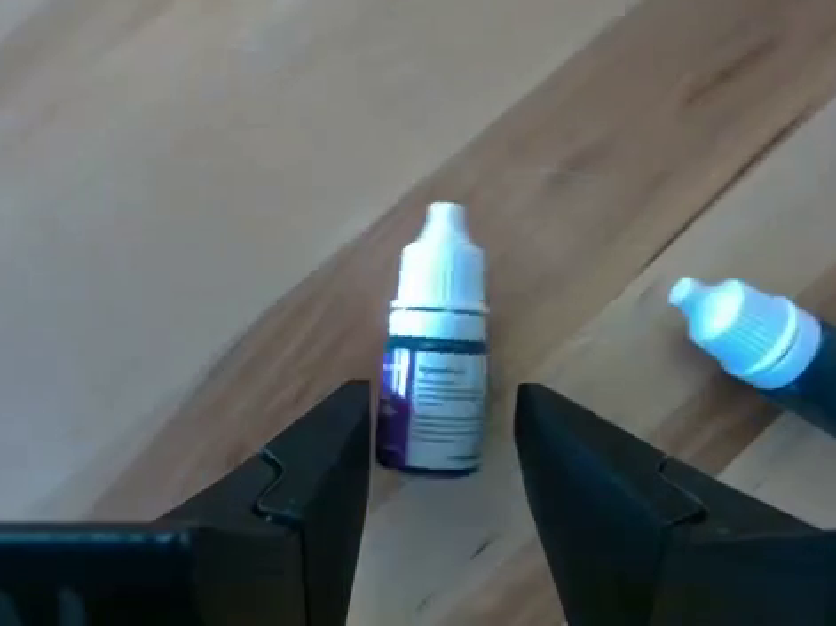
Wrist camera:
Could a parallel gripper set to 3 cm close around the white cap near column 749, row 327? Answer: yes
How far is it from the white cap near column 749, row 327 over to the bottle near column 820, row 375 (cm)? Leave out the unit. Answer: 1.7
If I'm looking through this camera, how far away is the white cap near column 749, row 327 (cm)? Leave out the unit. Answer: 10.9
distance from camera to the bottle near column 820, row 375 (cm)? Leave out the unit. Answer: 10.9
